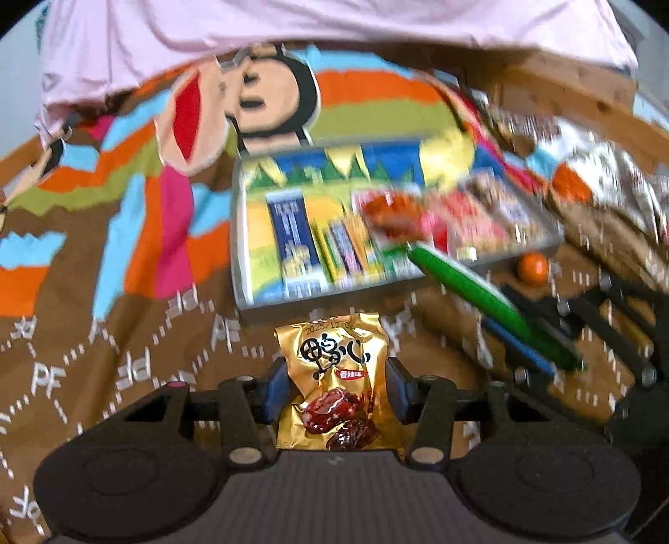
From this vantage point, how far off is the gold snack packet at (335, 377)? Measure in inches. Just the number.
4.8
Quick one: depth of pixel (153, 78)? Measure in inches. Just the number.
17.3
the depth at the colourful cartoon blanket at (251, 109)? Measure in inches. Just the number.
16.0
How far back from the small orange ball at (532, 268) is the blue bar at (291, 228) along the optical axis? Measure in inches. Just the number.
2.4
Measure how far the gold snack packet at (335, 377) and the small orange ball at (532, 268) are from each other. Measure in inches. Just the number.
9.2
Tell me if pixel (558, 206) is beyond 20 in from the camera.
No.
